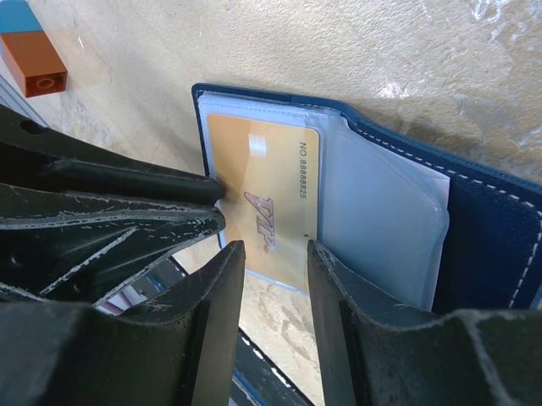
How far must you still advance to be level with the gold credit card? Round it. Estimated 2 centimetres.
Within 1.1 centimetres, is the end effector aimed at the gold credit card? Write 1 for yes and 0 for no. 0
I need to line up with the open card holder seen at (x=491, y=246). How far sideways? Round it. Estimate: 7 centimetres to the right.
